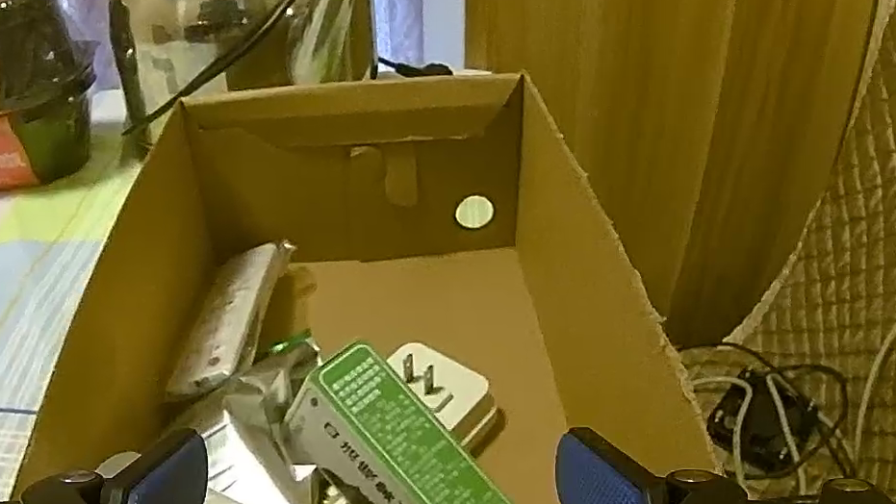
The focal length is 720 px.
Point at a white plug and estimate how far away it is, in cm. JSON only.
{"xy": [454, 390], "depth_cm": 35.1}
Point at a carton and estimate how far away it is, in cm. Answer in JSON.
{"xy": [579, 188], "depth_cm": 32.0}
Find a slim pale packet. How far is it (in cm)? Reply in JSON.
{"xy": [233, 317], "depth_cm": 37.6}
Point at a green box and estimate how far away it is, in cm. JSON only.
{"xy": [435, 491], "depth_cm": 25.5}
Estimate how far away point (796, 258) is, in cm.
76.5
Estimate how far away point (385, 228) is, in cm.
47.2
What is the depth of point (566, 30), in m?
0.71
